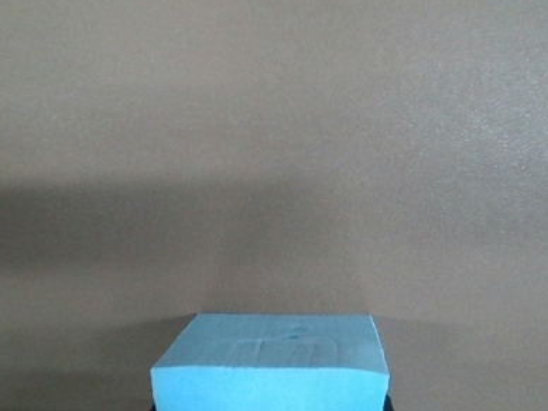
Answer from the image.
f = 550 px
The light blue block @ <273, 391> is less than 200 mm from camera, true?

yep

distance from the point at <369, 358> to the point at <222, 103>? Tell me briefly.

Straight line: 98 mm.

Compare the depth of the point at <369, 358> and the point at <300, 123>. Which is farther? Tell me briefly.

The point at <300, 123> is farther.

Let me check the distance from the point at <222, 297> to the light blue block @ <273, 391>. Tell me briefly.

Just about 65 mm.

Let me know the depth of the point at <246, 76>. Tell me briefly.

I'd say 187 mm.

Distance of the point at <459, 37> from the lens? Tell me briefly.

Approximately 179 mm.

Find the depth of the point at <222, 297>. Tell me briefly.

Its depth is about 193 mm.

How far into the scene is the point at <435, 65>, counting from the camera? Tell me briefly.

Approximately 181 mm.

